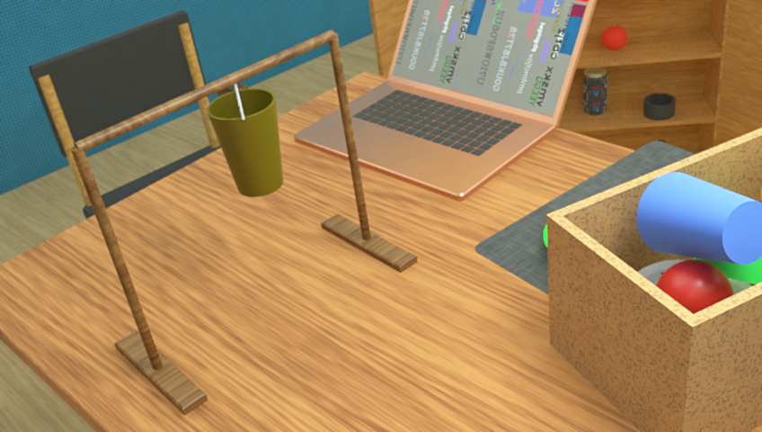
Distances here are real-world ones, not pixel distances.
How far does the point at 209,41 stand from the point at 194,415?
9.700ft

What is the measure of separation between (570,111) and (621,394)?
81.83 inches

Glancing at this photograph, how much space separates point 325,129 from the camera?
140.3cm

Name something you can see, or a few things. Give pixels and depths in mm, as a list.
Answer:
- cup (699, 220): 769 mm

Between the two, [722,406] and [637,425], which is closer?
[722,406]

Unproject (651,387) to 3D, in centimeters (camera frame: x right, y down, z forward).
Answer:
(24.4, 15.4, 77.2)

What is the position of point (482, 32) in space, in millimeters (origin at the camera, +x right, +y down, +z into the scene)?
(168, -301, 1410)

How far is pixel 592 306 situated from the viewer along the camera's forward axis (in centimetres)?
82.0

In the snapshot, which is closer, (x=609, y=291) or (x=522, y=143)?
(x=609, y=291)

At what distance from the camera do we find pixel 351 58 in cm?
399.7

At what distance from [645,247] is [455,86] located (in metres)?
0.603

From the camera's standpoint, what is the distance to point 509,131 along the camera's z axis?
1314mm

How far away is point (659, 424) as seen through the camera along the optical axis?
783 millimetres

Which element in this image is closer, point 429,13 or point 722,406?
point 722,406

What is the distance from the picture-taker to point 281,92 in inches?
148.78

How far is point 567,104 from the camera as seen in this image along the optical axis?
9.327 ft

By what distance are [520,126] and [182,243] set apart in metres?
0.539

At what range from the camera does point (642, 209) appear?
0.831 metres
